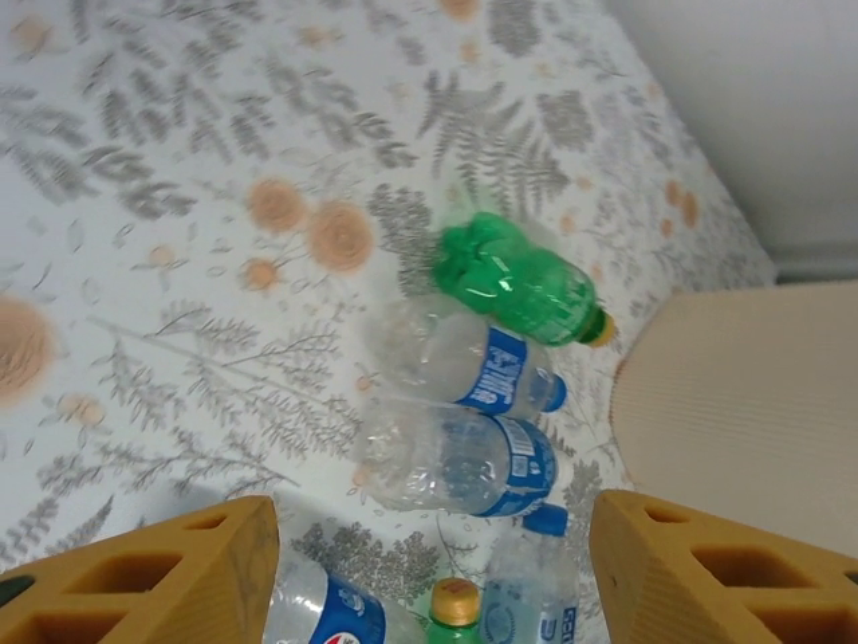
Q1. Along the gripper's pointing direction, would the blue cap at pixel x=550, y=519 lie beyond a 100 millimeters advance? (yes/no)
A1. yes

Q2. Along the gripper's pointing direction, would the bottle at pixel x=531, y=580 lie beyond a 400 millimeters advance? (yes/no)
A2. no

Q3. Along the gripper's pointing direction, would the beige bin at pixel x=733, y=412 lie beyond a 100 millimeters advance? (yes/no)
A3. yes

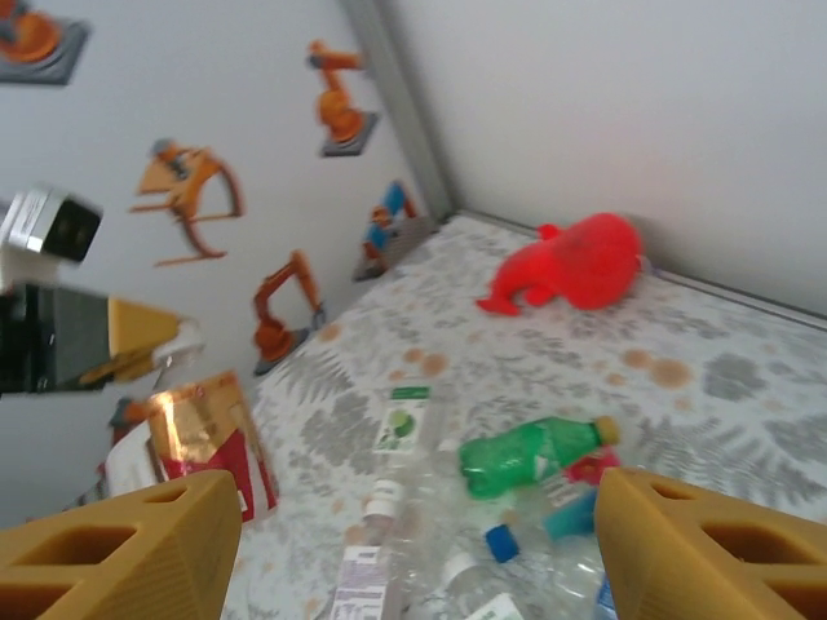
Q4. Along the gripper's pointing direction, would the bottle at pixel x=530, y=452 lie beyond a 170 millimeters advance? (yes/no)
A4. yes

